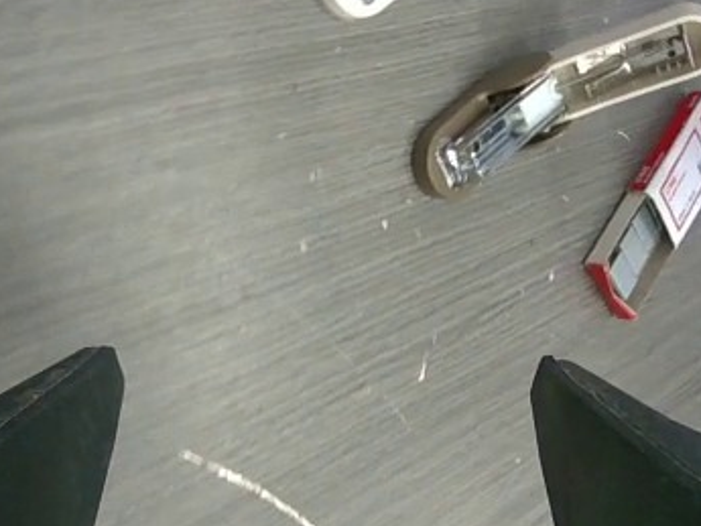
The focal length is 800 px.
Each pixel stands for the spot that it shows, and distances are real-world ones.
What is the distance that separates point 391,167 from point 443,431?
10.2 cm

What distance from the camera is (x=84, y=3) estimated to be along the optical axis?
20.5cm

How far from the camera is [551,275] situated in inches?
13.14

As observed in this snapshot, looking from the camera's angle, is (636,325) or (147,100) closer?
(147,100)

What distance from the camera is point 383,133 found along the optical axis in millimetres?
271

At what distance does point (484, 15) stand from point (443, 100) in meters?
0.04

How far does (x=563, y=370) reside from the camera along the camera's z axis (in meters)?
0.13

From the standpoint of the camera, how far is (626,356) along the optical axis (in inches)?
14.71

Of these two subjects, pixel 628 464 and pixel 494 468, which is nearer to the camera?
pixel 628 464

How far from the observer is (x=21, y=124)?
0.649ft

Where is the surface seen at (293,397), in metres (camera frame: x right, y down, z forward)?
(-0.018, 0.043, 0.257)

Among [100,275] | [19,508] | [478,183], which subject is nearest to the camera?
[19,508]

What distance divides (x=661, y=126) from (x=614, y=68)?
10.4 centimetres

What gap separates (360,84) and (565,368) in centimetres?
15.4

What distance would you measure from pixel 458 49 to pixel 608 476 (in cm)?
21.0

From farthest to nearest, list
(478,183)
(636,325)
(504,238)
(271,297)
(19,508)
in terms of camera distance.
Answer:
(636,325), (504,238), (478,183), (271,297), (19,508)

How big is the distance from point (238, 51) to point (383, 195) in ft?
0.23

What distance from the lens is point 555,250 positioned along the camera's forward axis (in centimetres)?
33.4

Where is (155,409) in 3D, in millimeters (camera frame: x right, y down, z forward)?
(-56, 42, 227)

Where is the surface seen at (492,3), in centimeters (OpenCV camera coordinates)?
(5.3, -9.7, 29.9)

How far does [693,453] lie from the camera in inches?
3.76

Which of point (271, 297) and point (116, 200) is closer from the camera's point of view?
point (116, 200)

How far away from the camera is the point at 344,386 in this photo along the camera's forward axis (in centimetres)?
27.0
